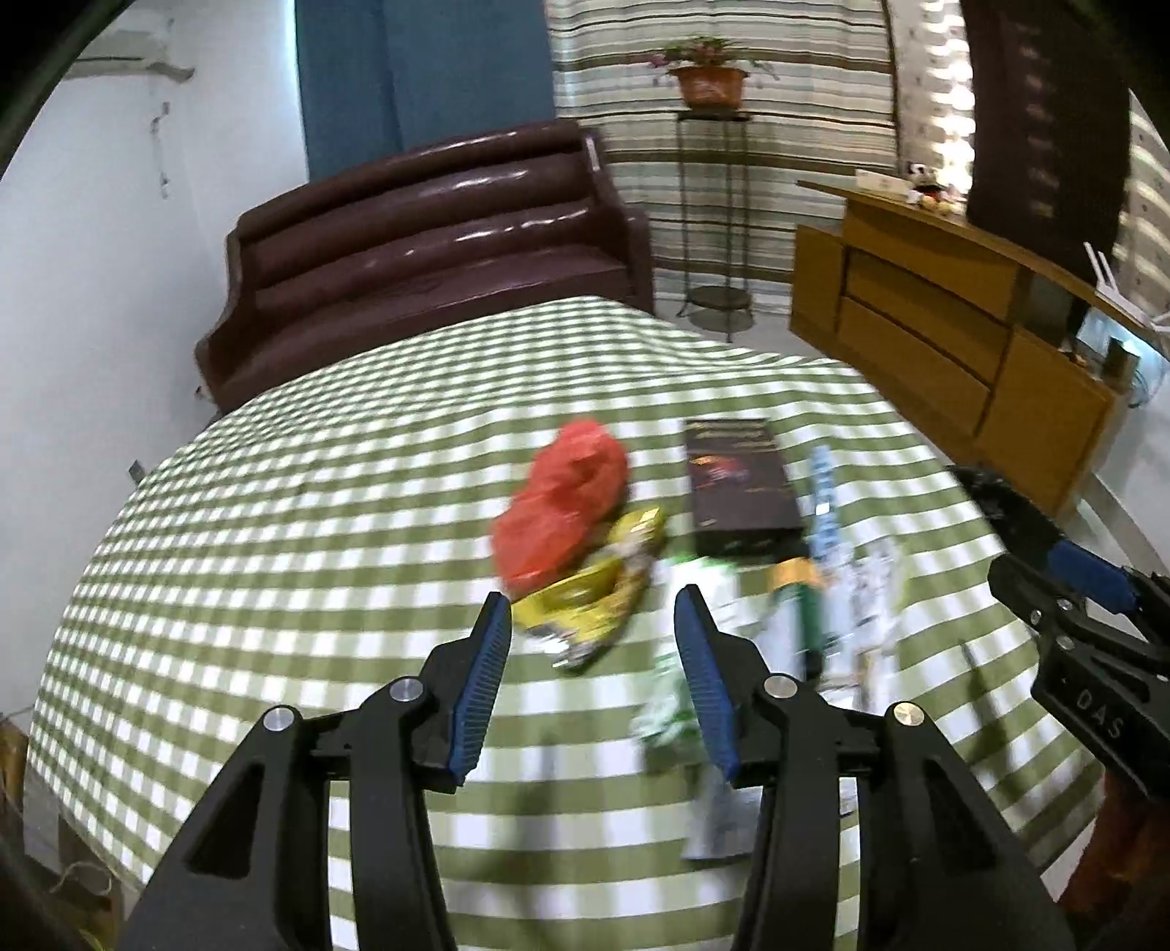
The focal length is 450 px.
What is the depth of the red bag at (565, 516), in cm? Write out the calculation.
True size ≈ 3.9 cm
Opposite edges: (523, 488), (591, 534)
Size in the image = √((591 − 523)² + (534 − 488)²) = 82 px
Distance from the camera = focal length × true size / size in the image = 450 × 3.9 / 82 = 21.4 cm
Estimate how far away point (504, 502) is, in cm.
25.4
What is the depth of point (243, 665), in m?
0.18
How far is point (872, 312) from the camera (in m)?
1.19
